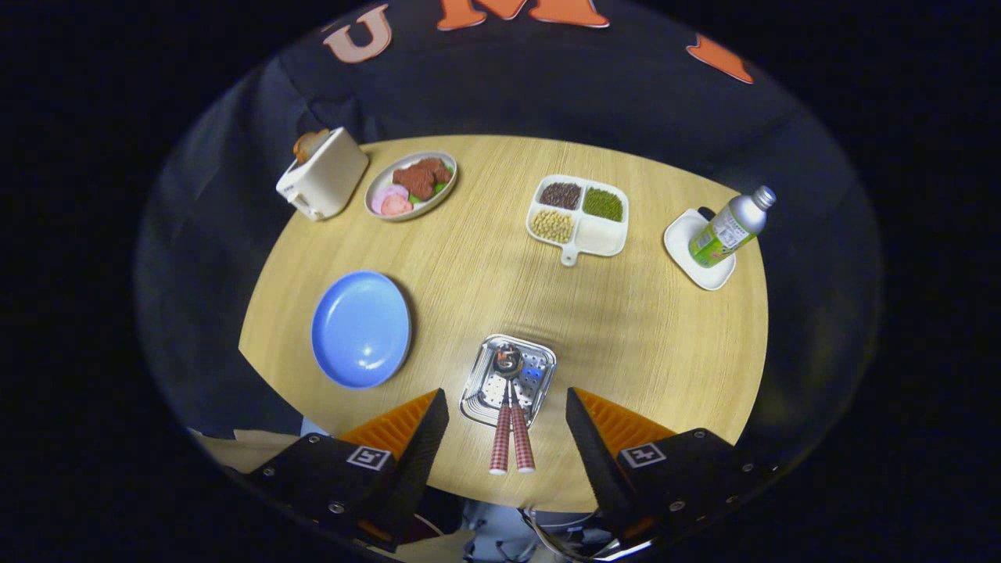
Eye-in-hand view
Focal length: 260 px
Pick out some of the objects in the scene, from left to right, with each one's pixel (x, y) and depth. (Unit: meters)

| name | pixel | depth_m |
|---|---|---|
| white toaster | [321, 187] | 0.367 |
| blue plate | [360, 331] | 0.349 |
| white divided dish | [591, 234] | 0.348 |
| white divided dish | [677, 236] | 0.335 |

